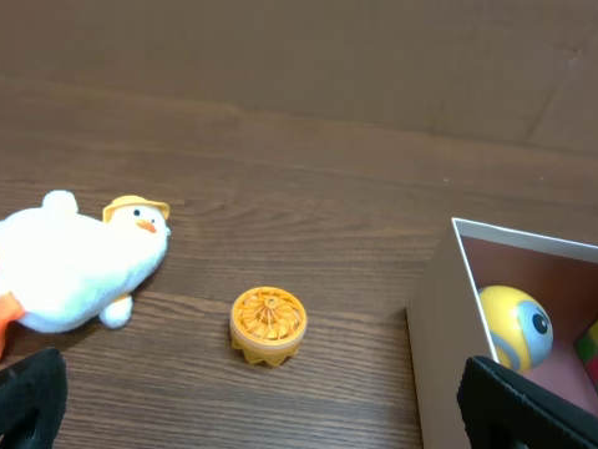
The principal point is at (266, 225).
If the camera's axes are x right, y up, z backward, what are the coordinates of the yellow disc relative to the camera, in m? (0.002, -0.059, -0.276)
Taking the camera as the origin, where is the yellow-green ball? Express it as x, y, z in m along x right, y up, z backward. (0.159, -0.058, -0.253)
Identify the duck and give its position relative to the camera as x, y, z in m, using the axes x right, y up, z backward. (-0.120, -0.022, -0.236)
